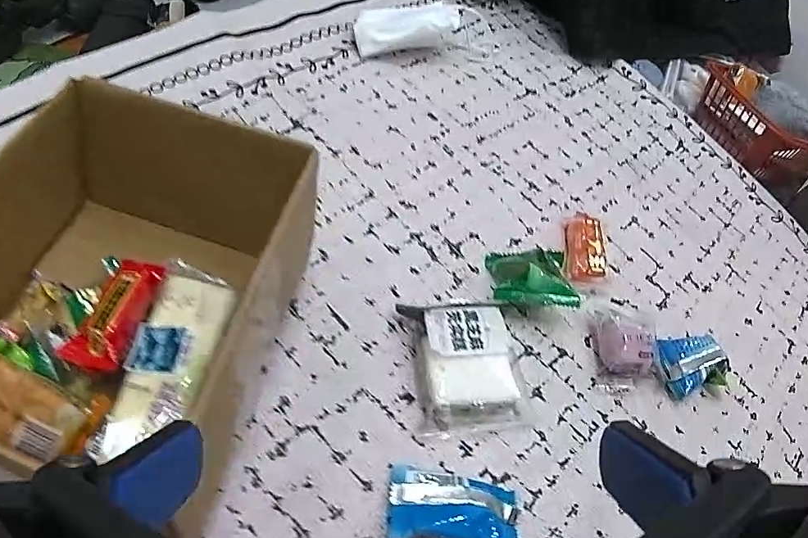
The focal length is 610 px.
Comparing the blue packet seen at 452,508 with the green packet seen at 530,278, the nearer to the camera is the blue packet.
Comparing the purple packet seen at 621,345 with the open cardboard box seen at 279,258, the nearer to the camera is the open cardboard box.
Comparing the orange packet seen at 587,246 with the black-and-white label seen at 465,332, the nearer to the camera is the black-and-white label.
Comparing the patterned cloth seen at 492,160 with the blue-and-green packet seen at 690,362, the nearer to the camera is the blue-and-green packet.
